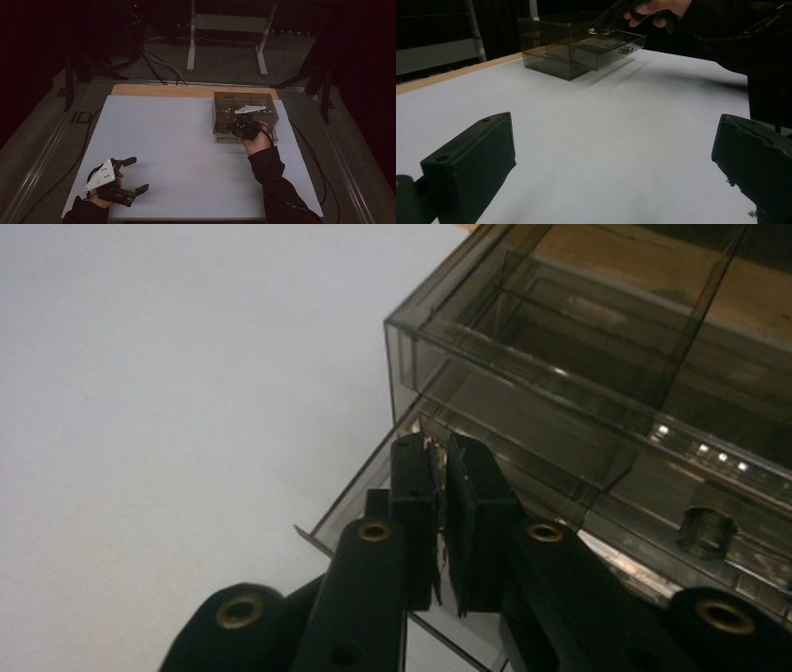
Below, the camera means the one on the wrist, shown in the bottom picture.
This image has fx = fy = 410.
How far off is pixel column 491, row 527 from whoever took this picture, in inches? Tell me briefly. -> From where the picture was taken, pixel column 491, row 527 is about 2.9 inches away.
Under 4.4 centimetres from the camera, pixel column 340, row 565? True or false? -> False.
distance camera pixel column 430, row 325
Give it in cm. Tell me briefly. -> Pixel column 430, row 325 appears at a camera distance of 12.3 centimetres.
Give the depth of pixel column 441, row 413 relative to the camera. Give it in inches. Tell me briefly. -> The distance between the lens and pixel column 441, row 413 is 5.9 inches.
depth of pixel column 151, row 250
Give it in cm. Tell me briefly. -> The camera is separated from pixel column 151, row 250 by 31.5 centimetres.
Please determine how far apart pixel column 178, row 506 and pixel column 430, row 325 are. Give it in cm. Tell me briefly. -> Between pixel column 178, row 506 and pixel column 430, row 325, the distance is 16.6 centimetres.
